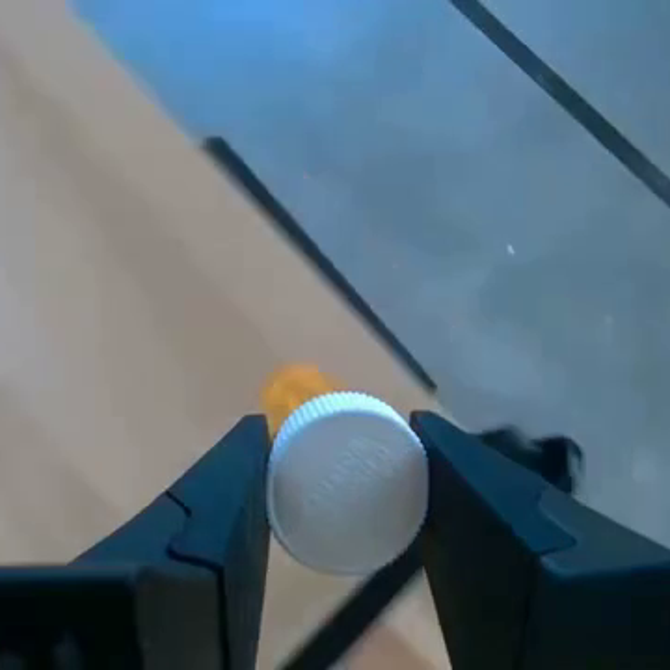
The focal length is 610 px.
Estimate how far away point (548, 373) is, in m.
1.323
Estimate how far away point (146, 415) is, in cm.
21.7
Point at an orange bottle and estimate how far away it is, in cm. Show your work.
Pixel: (343, 477)
Endpoints: (341, 390), (352, 576)
Apparent size = √((352 − 341)² + (576 − 390)²) = 186 px
Real size ≈ 2.8 cm
Depth = focal length × real size / apparent size = 610 × 2.8 / 186 = 9.2 cm
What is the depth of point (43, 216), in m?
0.232
